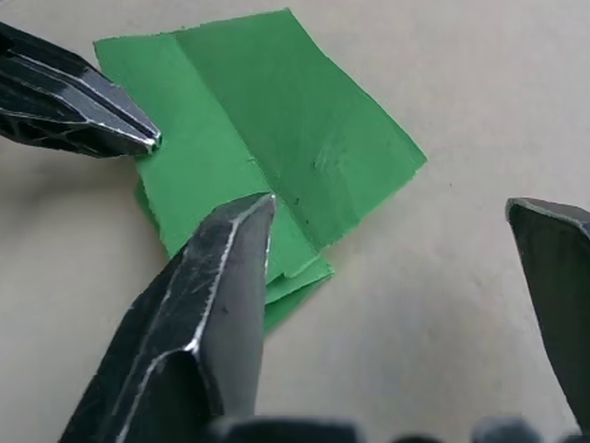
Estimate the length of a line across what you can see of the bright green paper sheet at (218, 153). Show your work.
Actual size: about 7.7 cm
Edge pixels: (153, 217), (323, 54)
Size in pixels = sqrt((323 - 153)^2 + (217 - 54)^2) = 236 px
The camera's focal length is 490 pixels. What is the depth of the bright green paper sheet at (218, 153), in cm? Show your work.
Depth = focal length * actual size / size in pixels = 490 * 7.7 / 236 = 16.0 cm
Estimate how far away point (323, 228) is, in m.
0.139
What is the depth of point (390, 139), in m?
0.150
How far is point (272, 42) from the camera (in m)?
0.181
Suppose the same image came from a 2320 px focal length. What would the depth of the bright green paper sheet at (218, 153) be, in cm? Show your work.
Depth = focal length * actual size / size in pixels = 2320 * 7.7 / 236 = 75.7 cm
